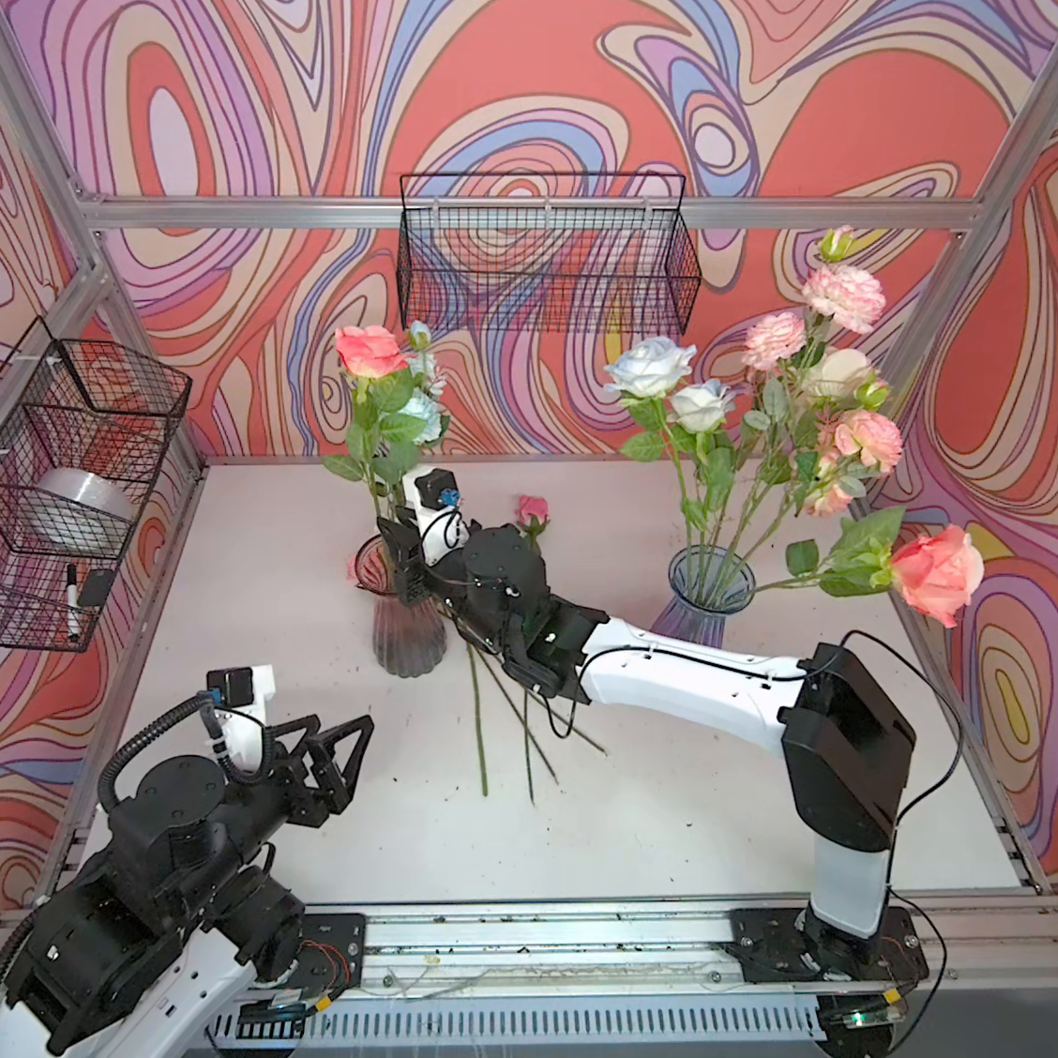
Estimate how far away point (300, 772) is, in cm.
55.9
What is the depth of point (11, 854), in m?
0.786
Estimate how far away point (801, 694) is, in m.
0.492
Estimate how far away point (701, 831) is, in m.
0.838
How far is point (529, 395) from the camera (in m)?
1.188
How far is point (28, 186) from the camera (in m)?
0.840
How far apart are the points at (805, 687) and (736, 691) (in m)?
0.047
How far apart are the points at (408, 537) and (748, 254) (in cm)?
69.0
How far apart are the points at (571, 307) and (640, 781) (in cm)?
69.3
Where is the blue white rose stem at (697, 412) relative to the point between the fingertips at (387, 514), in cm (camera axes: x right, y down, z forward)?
33.7, -11.0, -1.4
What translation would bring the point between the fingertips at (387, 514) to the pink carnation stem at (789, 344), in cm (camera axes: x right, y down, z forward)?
41.7, -17.2, -6.0
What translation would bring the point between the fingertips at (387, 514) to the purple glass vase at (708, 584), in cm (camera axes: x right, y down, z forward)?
38.1, 8.5, 8.7
